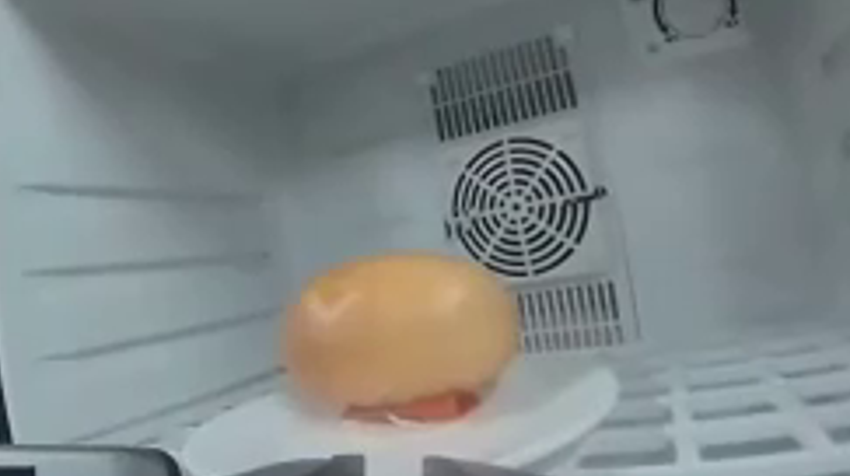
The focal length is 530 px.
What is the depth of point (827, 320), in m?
0.229
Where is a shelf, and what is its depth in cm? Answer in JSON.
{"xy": [799, 404], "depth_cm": 13.7}
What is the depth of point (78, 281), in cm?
23.6
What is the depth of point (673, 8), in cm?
27.2
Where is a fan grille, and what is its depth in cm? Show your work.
Pixel: (519, 204)
Opposite edges: (471, 158), (570, 257)
Span in pixels = sqrt((570 - 471)^2 + (257 - 158)^2) = 140 px
Physical span ≈ 8.4 cm
Distance from the camera = focal length * physical span / span in pixels = 530 * 8.4 / 140 = 31.8 cm
